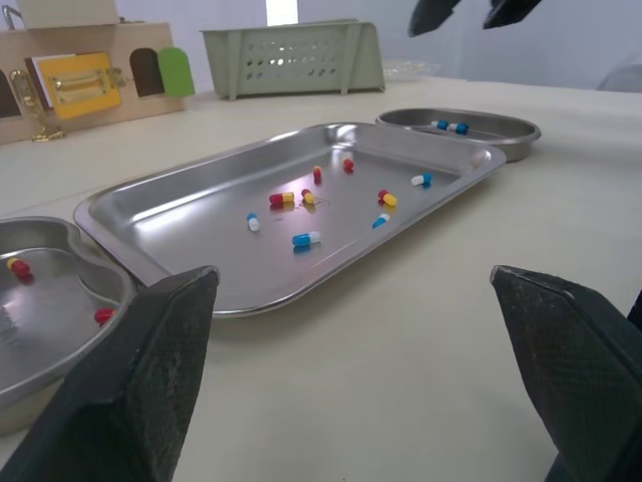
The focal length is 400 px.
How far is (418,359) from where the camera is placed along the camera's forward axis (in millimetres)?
166

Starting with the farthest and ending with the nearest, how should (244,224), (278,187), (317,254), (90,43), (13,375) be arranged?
(90,43)
(278,187)
(244,224)
(317,254)
(13,375)

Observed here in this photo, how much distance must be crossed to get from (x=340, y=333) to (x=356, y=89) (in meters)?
0.625

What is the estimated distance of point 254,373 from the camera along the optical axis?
0.161 meters

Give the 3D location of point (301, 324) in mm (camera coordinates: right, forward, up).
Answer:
(-12, 186, -39)

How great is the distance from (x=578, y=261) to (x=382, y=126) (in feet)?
0.804

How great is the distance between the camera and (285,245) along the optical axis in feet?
0.830

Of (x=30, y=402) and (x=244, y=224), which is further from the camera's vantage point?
(x=244, y=224)

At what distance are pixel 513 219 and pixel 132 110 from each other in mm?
562

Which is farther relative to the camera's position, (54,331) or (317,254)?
(317,254)

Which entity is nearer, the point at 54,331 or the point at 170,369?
the point at 170,369

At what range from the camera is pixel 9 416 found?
0.427 feet

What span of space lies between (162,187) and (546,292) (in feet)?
0.950

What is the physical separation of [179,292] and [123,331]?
14 millimetres

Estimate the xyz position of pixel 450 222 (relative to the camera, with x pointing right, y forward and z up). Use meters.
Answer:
(0.085, 0.271, 0.014)

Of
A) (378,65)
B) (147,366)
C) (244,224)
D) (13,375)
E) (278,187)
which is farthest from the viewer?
(378,65)

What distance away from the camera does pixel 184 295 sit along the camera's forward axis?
0.256 ft

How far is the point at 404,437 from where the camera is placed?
0.135 m

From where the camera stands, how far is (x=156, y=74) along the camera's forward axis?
60.2cm

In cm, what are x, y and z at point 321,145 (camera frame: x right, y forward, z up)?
(-0.6, 42.0, 10.4)

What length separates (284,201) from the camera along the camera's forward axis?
31.1 centimetres

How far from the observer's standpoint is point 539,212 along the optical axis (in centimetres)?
28.0
